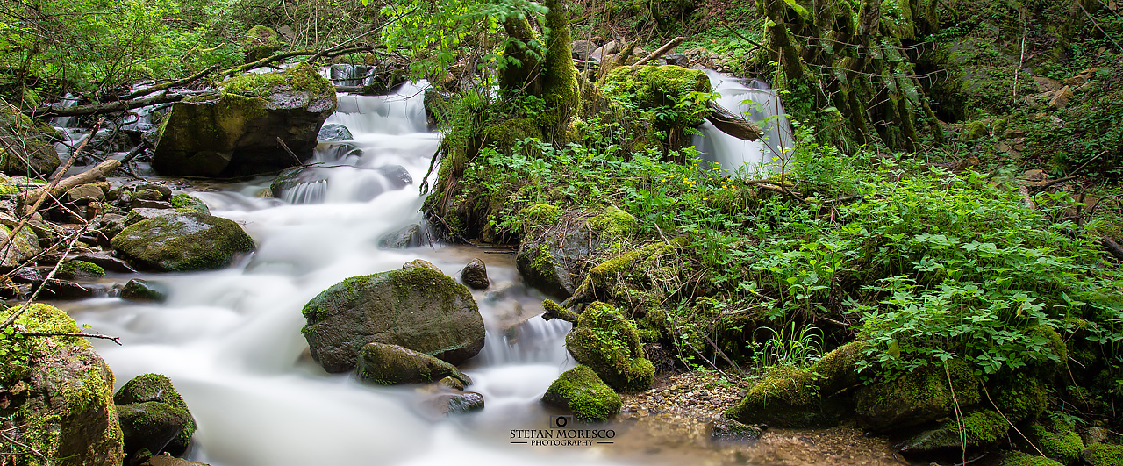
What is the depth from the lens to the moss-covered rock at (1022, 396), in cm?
302.0
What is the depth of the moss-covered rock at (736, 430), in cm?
327.1
